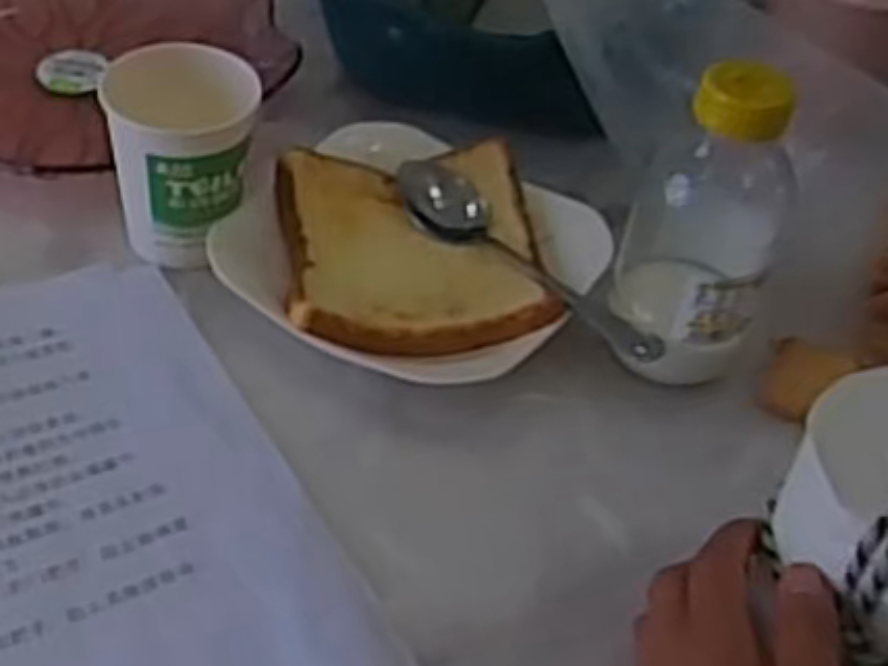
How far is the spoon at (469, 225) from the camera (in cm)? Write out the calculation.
Edge pixels: (399, 165), (645, 362)
Real span across the view ≈ 14.5 cm
Apparent span = √((645 - 399)² + (362 - 165)²) = 315 px
Focal length ≈ 1350 px
Distance from the camera = focal length × real span / apparent span = 1350 × 14.5 / 315 = 62.1 cm
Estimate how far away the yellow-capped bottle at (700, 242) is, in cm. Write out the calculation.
Edge pixels: (758, 62), (655, 383)
Real span across the view ≈ 14.1 cm
Apparent span = √((758 - 655)² + (383 - 62)²) = 337 px
Distance from the camera = focal length × real span / apparent span = 1350 × 14.1 / 337 = 56.5 cm
